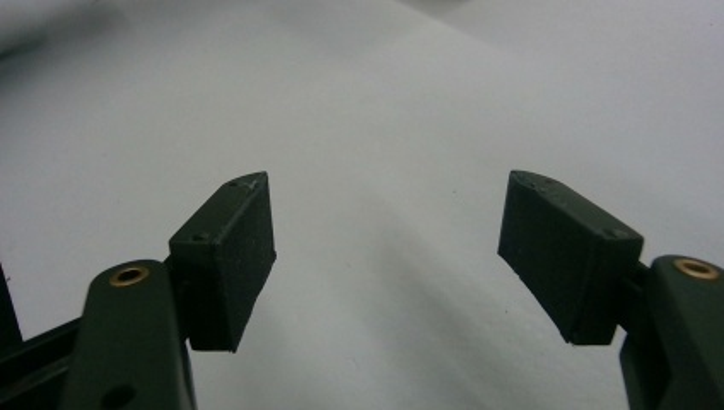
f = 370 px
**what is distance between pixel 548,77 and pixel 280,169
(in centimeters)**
15.8 cm.

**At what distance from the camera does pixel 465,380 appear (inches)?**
5.1 in.

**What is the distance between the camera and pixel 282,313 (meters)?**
0.154 m.

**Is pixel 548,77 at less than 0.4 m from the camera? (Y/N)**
Y.

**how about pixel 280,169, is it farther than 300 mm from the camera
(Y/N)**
N.

